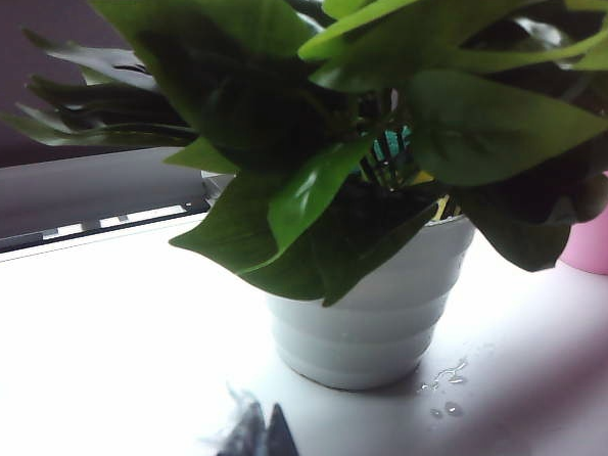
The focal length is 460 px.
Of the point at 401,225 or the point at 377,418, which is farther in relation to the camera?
the point at 377,418

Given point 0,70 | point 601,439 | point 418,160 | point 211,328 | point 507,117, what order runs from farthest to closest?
point 0,70, point 211,328, point 601,439, point 418,160, point 507,117

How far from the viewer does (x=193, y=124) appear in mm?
153

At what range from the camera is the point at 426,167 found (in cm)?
13.2

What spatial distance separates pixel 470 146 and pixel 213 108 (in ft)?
0.265

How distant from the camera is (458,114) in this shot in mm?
119

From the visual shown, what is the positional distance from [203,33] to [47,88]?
8.0 cm

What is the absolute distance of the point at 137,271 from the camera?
1.432 feet

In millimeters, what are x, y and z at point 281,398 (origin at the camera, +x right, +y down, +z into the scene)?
(-15, 111, 302)

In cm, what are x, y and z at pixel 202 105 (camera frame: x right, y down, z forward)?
(-3.3, -3.9, 15.1)

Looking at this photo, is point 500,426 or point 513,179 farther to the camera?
point 500,426

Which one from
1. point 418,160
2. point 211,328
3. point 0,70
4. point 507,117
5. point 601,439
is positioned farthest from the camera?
point 0,70

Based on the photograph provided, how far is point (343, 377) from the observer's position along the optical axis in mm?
298

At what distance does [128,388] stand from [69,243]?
0.231 metres

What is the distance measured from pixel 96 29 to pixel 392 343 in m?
0.464

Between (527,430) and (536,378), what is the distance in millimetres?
51

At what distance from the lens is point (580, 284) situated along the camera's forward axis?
43.0 cm

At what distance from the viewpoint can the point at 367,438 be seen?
0.275 metres

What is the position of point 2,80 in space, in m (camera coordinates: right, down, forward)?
(-0.319, -0.156, 0.498)

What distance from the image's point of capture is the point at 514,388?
0.314 meters

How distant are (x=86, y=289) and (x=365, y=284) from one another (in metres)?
0.277

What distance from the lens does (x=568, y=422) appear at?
288 millimetres

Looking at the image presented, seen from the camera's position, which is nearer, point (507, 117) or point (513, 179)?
point (507, 117)
